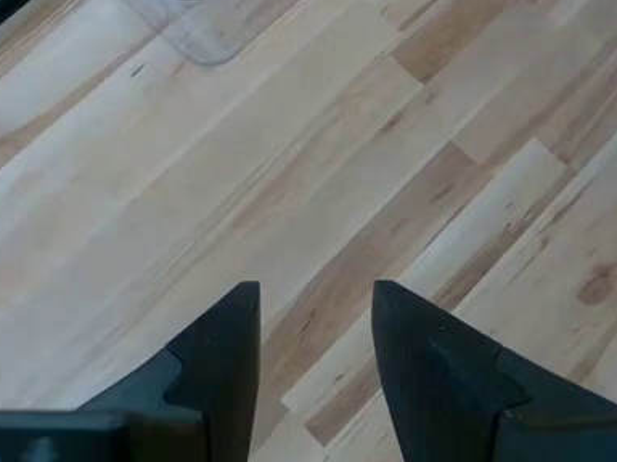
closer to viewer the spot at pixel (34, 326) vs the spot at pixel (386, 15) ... the spot at pixel (34, 326)
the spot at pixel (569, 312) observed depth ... 394 mm
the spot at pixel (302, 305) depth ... 378 mm
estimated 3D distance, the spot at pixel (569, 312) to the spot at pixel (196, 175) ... 293 mm
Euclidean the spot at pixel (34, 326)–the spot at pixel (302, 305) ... 192 mm
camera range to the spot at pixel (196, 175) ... 389 mm
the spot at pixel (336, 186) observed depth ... 396 mm
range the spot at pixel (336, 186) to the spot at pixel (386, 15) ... 153 mm
